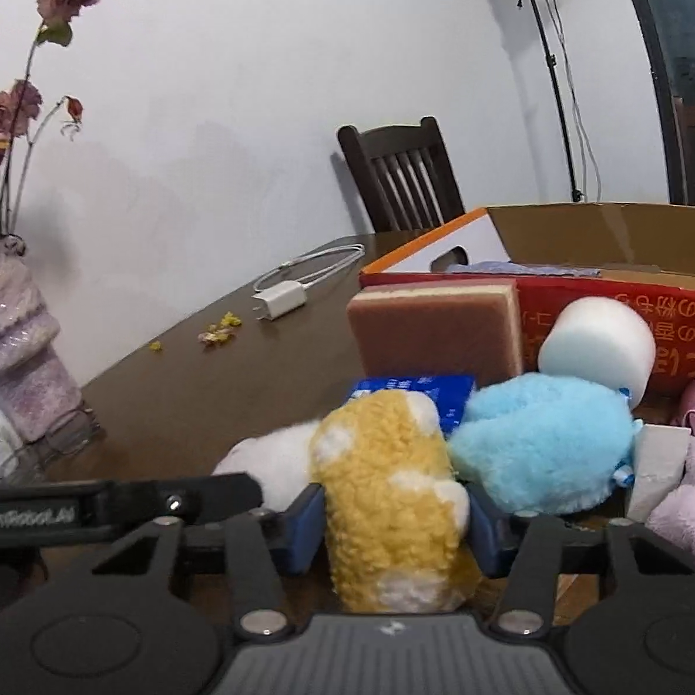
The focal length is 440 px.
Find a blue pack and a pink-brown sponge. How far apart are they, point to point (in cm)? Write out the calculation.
Blue pack: at (450, 392), depth: about 23.3 cm
Pink-brown sponge: at (410, 329), depth: about 24.6 cm
Offset in the image plane: about 4.1 cm
Depth offset = 24.6 - 23.3 = 1.3 cm
Straight-line distance = sqrt(offset in the image plane^2 + depth offset^2) = sqrt(4.1^2 + 1.3^2) = 4.3 cm
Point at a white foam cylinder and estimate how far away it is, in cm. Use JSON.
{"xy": [600, 342], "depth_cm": 19.1}
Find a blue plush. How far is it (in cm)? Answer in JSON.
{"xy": [544, 443], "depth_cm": 16.7}
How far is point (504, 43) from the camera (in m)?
1.388
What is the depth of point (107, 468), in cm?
30.9
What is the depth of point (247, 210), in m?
0.714
